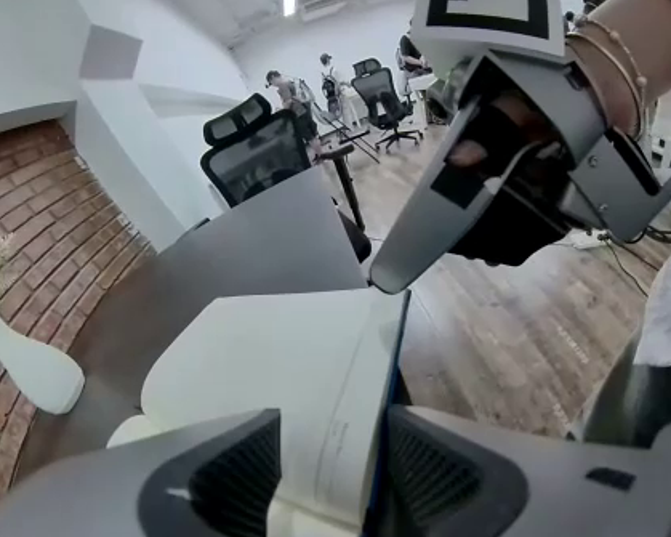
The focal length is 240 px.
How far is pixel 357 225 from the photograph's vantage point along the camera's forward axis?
3.262 ft

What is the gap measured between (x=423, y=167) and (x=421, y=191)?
252.0cm

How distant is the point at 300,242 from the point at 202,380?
0.624 feet

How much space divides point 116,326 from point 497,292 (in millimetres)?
1301

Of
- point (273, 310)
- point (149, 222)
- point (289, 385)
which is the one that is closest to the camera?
point (289, 385)

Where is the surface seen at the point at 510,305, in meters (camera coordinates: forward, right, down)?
(0.893, 0.745, 0.142)

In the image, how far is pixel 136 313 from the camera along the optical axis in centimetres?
35.9

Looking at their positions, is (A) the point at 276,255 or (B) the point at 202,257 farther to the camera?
(B) the point at 202,257

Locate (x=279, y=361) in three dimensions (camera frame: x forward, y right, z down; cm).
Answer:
(14.7, -3.7, 6.0)

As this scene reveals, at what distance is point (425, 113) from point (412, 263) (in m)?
4.009

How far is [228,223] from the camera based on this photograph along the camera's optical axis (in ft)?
1.655

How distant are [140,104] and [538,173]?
57.21 inches

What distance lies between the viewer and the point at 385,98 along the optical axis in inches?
97.53

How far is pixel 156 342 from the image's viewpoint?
0.256 metres

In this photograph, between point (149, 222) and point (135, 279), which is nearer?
point (135, 279)

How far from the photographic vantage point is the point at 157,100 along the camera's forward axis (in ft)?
3.977

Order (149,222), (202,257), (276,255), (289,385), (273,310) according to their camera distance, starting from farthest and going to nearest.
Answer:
1. (149,222)
2. (202,257)
3. (276,255)
4. (273,310)
5. (289,385)

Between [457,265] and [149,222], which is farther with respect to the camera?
[457,265]

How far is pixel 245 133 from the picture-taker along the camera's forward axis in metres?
1.068

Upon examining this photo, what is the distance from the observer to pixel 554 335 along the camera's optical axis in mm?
714

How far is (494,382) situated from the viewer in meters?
0.696

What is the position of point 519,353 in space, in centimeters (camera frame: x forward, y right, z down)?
(73.0, 68.3, 29.8)

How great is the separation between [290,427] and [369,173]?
279.9 cm
